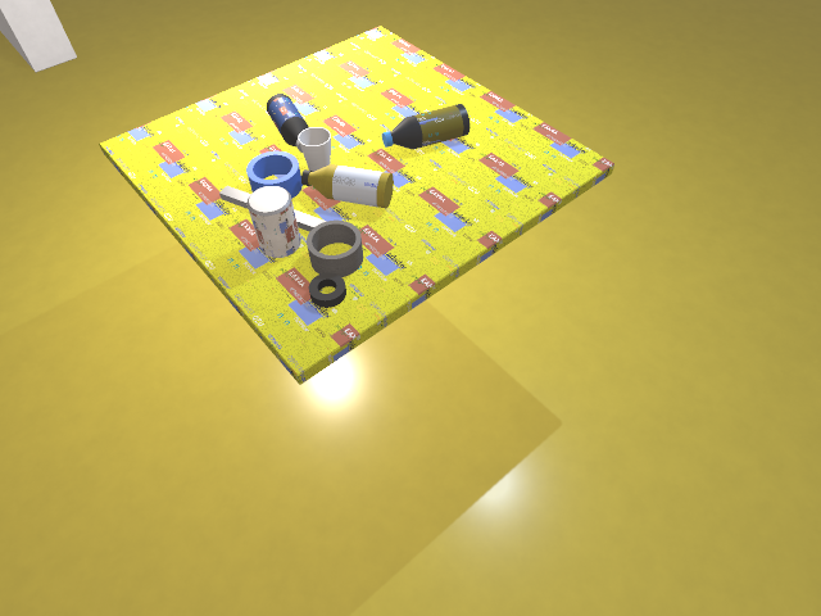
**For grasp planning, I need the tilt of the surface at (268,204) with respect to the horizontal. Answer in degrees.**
approx. 1°

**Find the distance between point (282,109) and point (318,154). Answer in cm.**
approx. 17.9 cm

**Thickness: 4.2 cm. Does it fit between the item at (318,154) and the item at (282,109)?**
no

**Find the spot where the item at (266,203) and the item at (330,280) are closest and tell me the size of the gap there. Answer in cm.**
approx. 8.4 cm

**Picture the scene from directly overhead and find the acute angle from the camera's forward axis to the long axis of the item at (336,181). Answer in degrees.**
approx. 75°

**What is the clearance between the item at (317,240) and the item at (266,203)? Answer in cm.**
approx. 2.7 cm

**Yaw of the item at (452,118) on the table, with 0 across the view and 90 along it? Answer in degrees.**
approx. 22°

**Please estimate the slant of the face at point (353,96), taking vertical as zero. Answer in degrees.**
approx. 90°

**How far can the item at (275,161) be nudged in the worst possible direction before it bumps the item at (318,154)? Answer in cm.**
approx. 1.7 cm

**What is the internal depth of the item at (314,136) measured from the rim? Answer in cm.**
approx. 7.5 cm

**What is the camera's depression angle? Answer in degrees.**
approx. 52°

